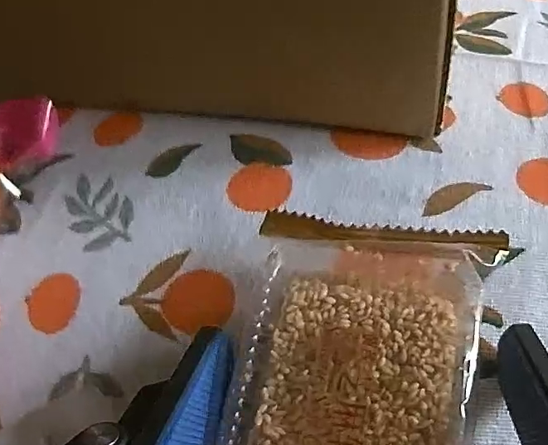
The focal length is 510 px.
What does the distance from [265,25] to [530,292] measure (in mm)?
107

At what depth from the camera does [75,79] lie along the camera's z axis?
0.189 m

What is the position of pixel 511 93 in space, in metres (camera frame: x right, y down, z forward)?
(0.087, -0.048, 0.172)

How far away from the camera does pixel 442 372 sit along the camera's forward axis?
9.8 cm

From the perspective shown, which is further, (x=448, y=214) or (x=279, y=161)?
(x=279, y=161)

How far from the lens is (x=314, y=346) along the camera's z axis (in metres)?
0.106

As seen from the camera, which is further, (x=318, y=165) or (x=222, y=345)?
(x=318, y=165)

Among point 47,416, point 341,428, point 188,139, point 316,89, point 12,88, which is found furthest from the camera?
point 12,88

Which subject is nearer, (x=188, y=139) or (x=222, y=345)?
(x=222, y=345)

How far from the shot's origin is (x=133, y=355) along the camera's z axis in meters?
0.133

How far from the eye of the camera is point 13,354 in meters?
0.138

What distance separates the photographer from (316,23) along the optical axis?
5.40 inches

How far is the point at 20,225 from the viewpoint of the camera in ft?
0.554

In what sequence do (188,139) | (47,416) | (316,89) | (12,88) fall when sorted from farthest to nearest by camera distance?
(12,88)
(188,139)
(316,89)
(47,416)

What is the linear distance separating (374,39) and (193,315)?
9.1 centimetres

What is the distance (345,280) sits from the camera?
11.5cm

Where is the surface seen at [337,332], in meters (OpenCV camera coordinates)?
(0.013, 0.024, 0.107)

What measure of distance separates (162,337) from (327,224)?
54 millimetres

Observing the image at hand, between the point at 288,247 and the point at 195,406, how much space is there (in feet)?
0.159

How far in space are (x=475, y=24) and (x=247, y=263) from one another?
14.7cm

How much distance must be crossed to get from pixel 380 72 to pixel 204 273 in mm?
78

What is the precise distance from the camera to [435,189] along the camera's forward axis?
0.150 m

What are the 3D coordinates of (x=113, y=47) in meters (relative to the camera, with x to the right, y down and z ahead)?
(-0.058, -0.060, 0.168)
